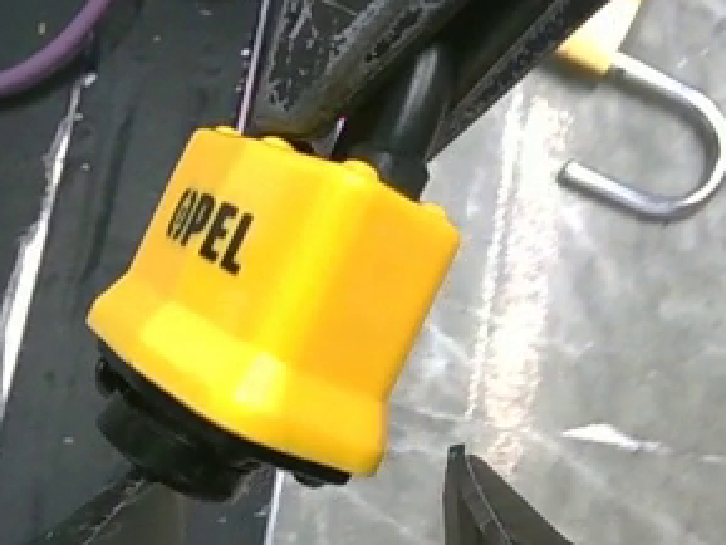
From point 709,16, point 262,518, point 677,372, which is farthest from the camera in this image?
point 709,16

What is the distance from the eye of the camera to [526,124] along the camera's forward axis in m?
0.399

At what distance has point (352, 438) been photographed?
0.385 feet

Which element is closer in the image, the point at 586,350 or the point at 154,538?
the point at 154,538

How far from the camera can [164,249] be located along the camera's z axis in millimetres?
134

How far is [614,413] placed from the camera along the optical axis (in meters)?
0.368

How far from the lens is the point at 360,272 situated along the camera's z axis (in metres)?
0.117

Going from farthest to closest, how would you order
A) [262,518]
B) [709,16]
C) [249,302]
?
[709,16], [262,518], [249,302]

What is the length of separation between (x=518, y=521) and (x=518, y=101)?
1.012ft

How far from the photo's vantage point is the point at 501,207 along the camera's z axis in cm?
38.9

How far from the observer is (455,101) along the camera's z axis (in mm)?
129

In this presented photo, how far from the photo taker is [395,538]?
350 mm

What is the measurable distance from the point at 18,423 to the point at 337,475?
0.849 ft

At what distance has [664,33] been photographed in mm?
415

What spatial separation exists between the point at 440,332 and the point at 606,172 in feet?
0.309

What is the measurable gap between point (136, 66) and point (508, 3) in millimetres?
292

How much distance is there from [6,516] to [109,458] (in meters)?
0.041

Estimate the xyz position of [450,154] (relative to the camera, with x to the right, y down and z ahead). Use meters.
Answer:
(0.034, -0.046, 0.393)

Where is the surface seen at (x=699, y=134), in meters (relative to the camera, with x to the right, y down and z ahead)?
(0.135, -0.055, 0.403)

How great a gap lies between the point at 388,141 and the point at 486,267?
260 millimetres

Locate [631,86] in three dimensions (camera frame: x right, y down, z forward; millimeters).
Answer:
(108, -74, 407)

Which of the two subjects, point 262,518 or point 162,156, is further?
point 162,156

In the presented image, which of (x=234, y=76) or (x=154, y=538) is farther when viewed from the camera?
(x=234, y=76)
